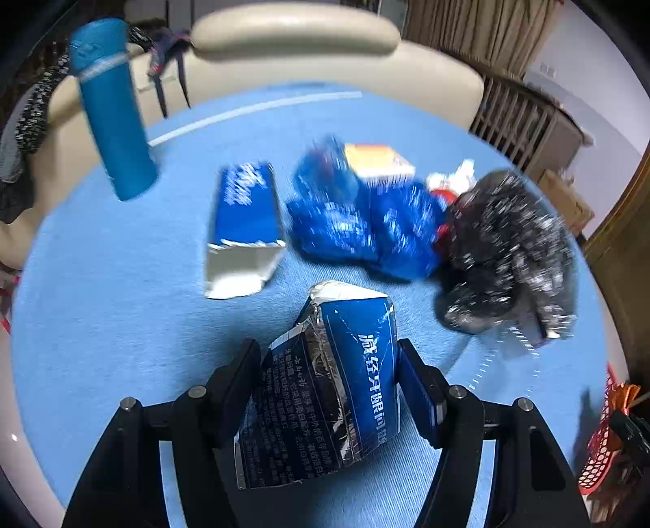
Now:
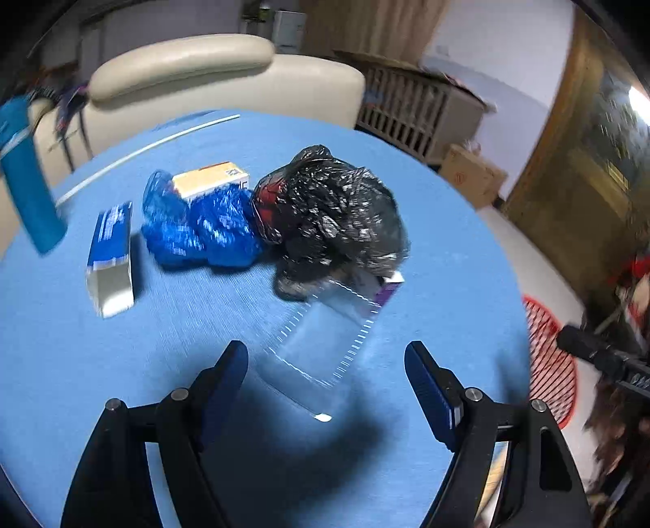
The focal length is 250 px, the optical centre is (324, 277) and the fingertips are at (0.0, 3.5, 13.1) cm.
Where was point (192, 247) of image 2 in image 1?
[365, 247]
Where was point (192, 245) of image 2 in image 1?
[366, 244]
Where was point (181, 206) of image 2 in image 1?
[356, 191]
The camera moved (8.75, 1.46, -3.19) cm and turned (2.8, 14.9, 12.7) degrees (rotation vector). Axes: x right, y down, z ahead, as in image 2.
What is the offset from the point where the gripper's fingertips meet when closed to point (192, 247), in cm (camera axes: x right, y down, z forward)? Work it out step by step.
In image 1: (365, 247)
Lens distortion: too large to triangulate
Estimated depth ≈ 17.1 cm
Right of the camera ≈ -10.0 cm
Down from the camera ≈ -2.2 cm
Offset = (right, down, depth) - fingertips = (-10.0, -2.2, 17.1) - (0.0, 3.5, 13.1) = (-10.0, -5.7, 4.0) cm
Between the fingers? no
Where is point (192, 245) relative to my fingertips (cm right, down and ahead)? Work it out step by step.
In image 1: (366, 244)
Lens distortion: too large to triangulate
Estimated depth ≈ 17.0 cm
Right of the camera ≈ -10.0 cm
Down from the camera ≈ -2.5 cm
Offset = (right, down, depth) - fingertips = (-10.0, -2.5, 17.0) - (0.0, 3.5, 13.1) = (-10.0, -6.0, 3.9) cm
Between the fingers? no
